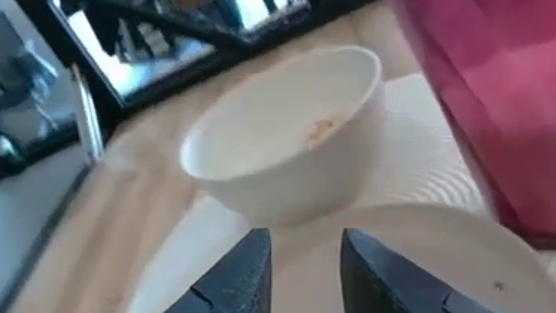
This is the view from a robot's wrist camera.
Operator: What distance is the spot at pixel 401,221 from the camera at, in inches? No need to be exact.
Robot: Roughly 11 in
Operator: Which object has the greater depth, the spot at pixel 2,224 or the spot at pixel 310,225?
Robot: The spot at pixel 2,224
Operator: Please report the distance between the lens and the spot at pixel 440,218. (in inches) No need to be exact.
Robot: Roughly 10 in
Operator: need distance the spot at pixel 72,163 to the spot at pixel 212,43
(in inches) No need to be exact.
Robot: Roughly 11 in
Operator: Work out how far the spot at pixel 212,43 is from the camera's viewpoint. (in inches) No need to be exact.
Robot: Roughly 27 in
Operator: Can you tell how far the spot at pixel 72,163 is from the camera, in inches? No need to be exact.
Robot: Roughly 28 in
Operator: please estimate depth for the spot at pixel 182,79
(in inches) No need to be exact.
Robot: Roughly 28 in
